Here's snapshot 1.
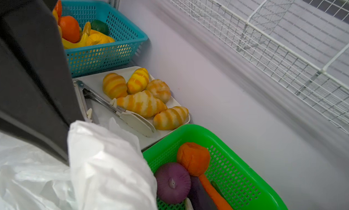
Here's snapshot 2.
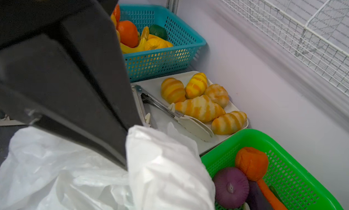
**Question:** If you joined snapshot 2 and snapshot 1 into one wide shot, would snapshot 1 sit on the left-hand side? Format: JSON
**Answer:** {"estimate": "no"}

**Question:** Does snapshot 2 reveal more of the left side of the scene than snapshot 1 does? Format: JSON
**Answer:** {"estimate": "yes"}

